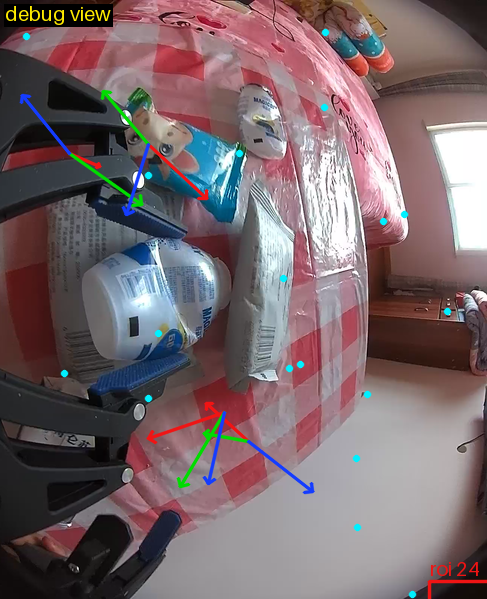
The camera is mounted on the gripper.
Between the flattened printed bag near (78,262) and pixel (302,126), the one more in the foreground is the flattened printed bag near (78,262).
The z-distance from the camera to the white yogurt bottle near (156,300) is 95 mm.
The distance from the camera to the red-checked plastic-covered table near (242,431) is 196 mm.
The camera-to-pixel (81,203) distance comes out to 98 mm.
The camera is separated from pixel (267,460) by 222 mm.
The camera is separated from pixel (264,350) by 157 mm.
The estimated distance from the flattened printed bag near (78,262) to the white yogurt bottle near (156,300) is 54 mm.
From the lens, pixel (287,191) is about 221 mm away.
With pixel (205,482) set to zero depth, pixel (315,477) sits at 367 mm.
